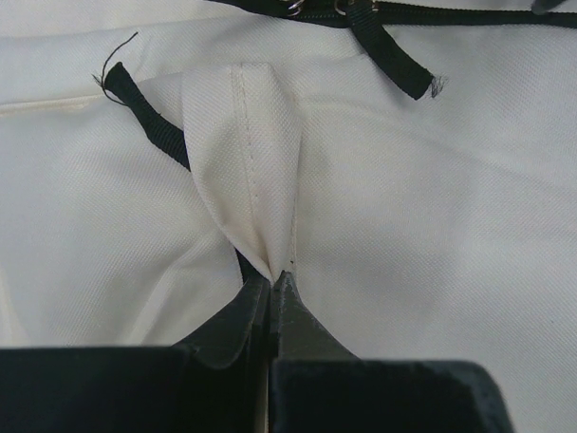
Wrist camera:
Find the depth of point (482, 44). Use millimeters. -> Approximately 141 mm.
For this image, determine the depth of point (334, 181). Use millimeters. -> Somewhere near 140 mm.
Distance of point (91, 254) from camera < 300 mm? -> Yes
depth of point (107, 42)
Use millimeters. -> Point (107, 42) sits about 165 mm away.
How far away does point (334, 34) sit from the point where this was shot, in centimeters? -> Looks like 14.1 cm.
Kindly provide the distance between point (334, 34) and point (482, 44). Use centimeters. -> It's about 5.8 cm.
